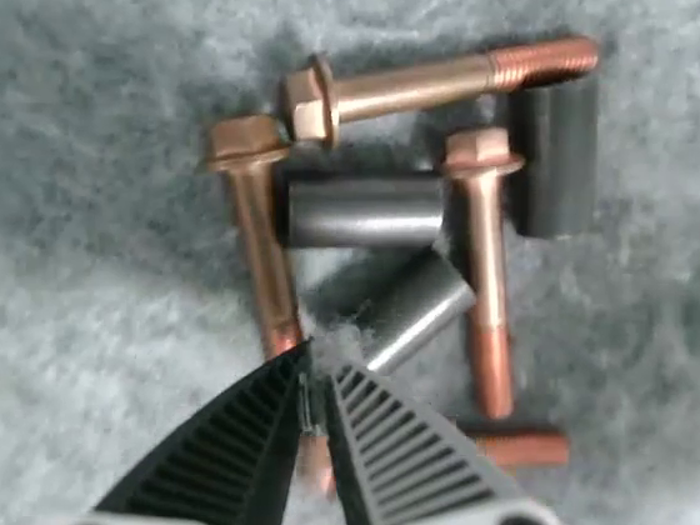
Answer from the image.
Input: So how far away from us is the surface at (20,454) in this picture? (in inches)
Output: 5.3 in
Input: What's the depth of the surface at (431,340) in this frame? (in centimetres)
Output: 15.1 cm
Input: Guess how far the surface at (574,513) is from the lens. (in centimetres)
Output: 16.6 cm
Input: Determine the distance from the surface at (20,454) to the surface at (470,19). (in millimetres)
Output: 151 mm
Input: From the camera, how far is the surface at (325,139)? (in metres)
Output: 0.125 m
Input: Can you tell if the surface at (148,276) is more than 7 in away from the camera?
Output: no
